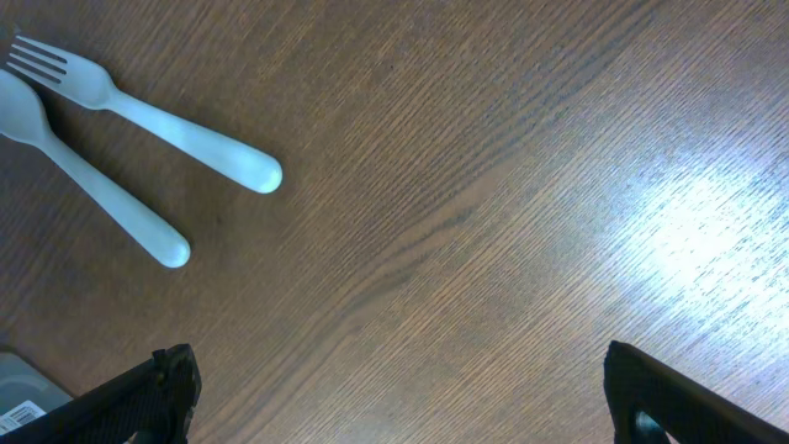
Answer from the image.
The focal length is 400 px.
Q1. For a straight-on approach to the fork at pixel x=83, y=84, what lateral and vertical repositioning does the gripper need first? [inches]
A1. Approximately 6.9in to the left and 1.9in up.

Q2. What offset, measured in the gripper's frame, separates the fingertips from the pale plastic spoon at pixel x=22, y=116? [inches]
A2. Move the gripper 8.4in to the left, 1.2in up and 6.2in forward.

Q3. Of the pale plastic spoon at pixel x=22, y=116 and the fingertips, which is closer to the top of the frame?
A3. The pale plastic spoon at pixel x=22, y=116 is nearer the top of the frame than the fingertips.

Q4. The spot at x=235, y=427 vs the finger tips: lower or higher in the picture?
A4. The spot at x=235, y=427 is lower in the picture.

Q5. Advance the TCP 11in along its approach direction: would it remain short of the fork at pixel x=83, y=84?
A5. No

